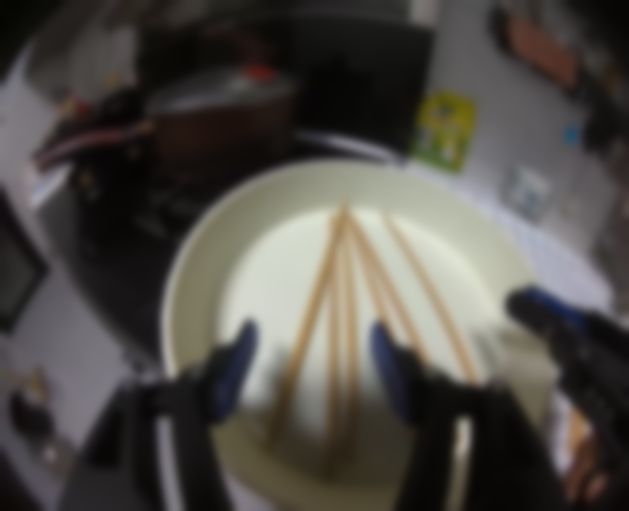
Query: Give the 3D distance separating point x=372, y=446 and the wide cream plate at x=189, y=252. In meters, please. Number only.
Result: 0.172
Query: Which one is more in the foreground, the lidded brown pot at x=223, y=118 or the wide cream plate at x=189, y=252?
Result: wide cream plate
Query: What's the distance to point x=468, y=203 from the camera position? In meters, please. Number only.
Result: 0.206
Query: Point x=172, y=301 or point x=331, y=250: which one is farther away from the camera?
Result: point x=331, y=250
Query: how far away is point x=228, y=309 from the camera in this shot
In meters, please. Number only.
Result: 0.175
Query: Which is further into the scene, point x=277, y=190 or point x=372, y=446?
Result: point x=277, y=190
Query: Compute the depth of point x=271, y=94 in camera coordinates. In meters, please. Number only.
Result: 0.178
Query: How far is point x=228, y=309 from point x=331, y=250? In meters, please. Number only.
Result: 0.102
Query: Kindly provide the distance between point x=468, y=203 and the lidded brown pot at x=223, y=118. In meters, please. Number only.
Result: 0.251
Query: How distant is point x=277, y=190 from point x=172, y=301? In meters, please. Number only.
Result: 0.138
